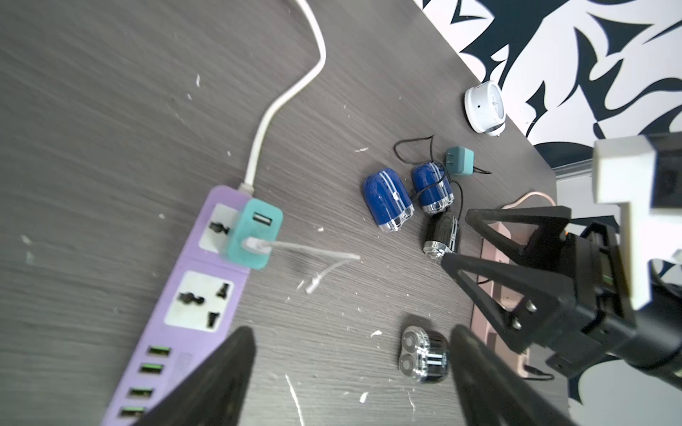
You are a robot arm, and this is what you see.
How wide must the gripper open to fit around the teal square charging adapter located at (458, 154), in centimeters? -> Something like 5.1 cm.
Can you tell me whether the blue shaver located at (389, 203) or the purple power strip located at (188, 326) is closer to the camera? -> Going with the purple power strip.
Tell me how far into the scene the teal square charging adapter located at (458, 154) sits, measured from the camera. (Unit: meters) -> Approximately 0.401 m.
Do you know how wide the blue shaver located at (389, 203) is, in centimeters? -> Somewhere near 5.3 cm.
